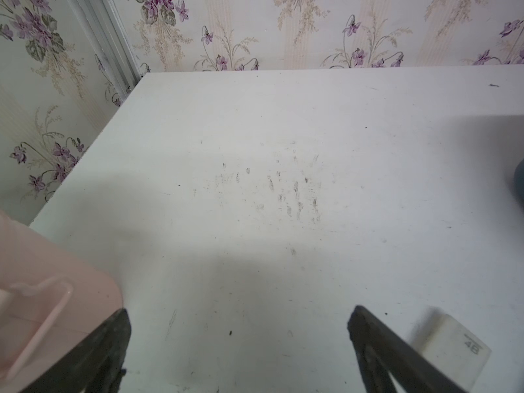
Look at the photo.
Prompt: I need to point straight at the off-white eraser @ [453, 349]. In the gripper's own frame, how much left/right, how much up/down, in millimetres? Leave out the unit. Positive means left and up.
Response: -134, -58

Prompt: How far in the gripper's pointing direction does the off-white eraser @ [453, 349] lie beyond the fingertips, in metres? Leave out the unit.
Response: 0.020

